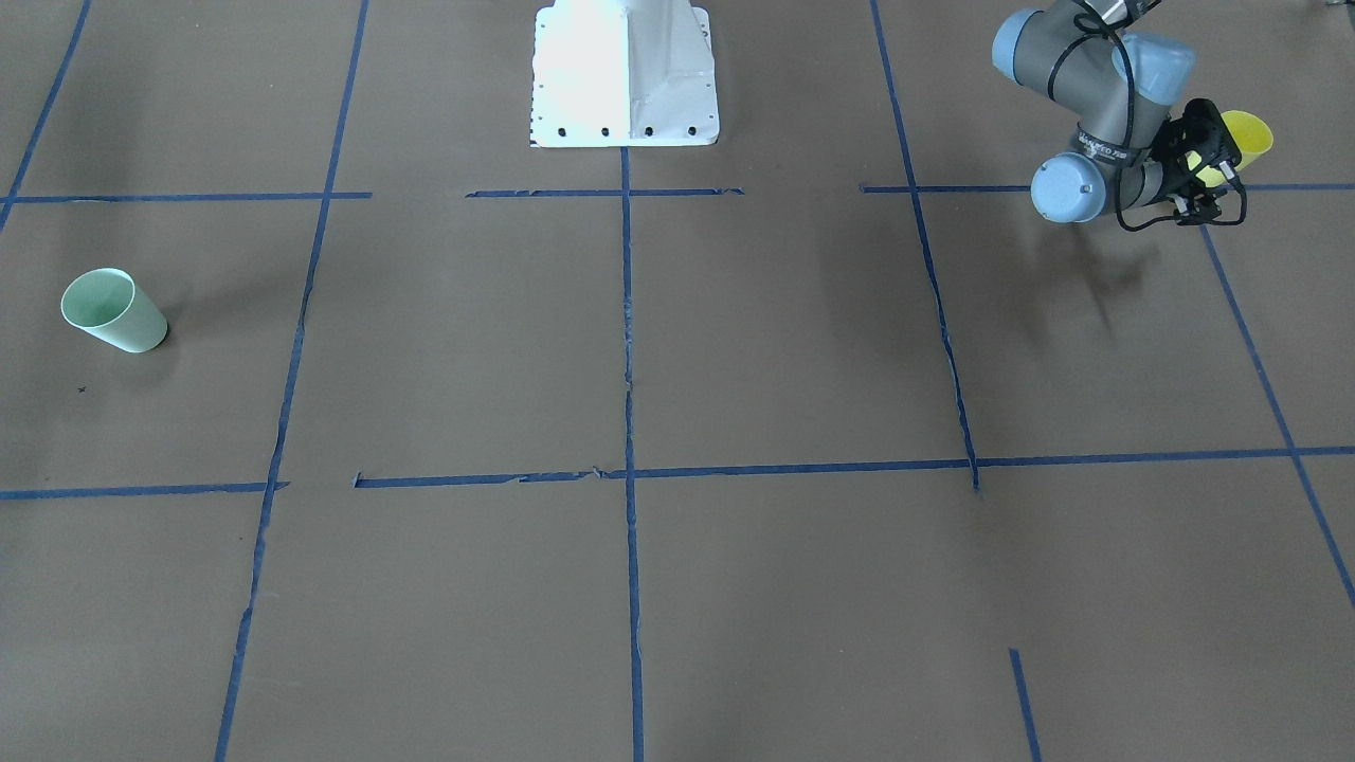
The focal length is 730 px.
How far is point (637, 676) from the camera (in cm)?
74.9
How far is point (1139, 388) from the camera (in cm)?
91.4
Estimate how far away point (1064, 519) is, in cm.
83.9
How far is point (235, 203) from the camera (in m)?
0.964
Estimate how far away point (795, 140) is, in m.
1.053
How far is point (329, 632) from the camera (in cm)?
75.2
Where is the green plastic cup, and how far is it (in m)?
(107, 303), 0.850 m
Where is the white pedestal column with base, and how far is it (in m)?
(606, 73), 1.000 m
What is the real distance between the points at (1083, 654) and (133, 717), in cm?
96.9
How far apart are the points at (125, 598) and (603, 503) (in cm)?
50.2
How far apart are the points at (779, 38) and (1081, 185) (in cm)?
55.3
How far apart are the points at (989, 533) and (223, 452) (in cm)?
87.0
